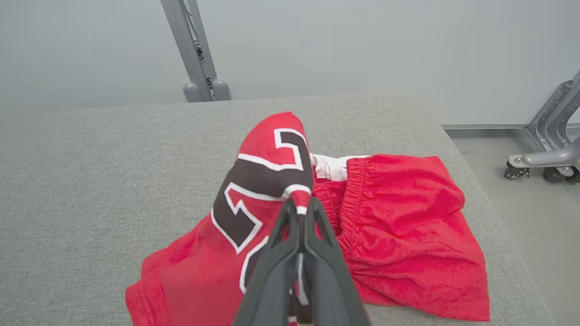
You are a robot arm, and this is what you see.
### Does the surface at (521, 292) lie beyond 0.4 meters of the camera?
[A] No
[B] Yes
A

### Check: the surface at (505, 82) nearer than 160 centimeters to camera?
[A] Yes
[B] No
A

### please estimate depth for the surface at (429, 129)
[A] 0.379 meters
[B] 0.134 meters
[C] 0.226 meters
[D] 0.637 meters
A

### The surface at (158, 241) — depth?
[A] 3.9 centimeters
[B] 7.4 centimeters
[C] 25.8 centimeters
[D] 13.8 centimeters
C

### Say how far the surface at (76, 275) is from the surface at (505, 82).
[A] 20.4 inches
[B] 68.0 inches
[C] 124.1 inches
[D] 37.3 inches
D

